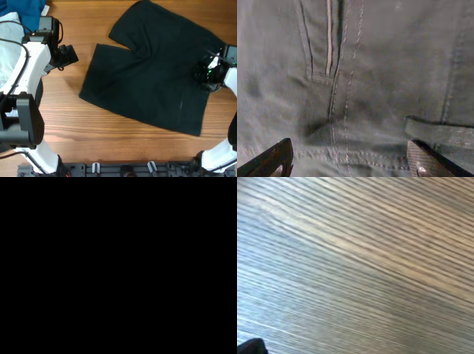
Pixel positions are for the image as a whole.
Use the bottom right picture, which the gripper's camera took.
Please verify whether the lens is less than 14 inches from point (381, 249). Yes.
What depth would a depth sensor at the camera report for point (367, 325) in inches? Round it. Looking through the camera, point (367, 325) is about 8 inches away.
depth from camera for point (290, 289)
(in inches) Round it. Seen from the camera, point (290, 289) lies at a depth of 8 inches.
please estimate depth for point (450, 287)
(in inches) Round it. Along the camera's viewing axis, point (450, 287) is 7 inches out.
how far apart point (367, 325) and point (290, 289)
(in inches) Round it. The real-world distance between point (367, 325) and point (290, 289) is approximately 2 inches.
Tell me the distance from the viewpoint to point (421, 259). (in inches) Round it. The range from the camera to point (421, 259) is 7 inches.
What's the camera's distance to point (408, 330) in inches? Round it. The distance between the lens and point (408, 330) is 7 inches.
